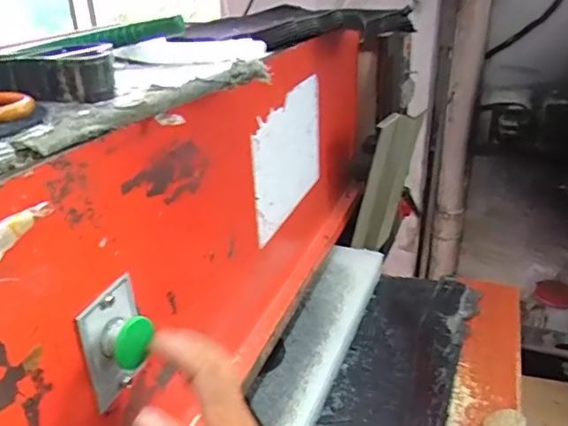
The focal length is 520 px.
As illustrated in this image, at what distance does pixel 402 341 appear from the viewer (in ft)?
2.480

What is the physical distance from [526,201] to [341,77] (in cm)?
121.1

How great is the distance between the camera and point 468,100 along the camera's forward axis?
5.490ft

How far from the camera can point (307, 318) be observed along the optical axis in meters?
0.761

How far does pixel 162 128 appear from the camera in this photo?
1.291 ft

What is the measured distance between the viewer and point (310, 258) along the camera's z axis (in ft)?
2.677

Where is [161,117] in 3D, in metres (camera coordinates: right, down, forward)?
(-0.092, -0.072, 0.384)

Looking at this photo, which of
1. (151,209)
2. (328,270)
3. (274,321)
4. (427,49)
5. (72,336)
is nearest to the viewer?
(72,336)

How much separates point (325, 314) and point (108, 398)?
427mm

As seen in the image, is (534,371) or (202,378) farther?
(534,371)

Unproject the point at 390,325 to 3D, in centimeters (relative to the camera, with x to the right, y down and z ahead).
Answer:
(16.0, 17.0, 79.6)

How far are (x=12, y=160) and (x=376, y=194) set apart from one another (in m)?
0.756

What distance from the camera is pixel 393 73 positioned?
993 millimetres

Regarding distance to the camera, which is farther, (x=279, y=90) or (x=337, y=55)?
(x=337, y=55)

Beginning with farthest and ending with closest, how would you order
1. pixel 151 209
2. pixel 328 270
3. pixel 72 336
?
1. pixel 328 270
2. pixel 151 209
3. pixel 72 336

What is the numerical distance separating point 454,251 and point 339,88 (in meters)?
1.347

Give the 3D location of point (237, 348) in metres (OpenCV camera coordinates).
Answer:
(-0.057, 0.163, 0.623)

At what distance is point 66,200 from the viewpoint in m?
0.322

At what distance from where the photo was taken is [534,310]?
2194 mm

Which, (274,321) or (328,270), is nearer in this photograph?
(274,321)

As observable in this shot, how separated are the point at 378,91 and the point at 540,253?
1414mm

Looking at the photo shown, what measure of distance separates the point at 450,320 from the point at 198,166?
0.479m

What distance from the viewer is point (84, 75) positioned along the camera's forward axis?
1.181 ft
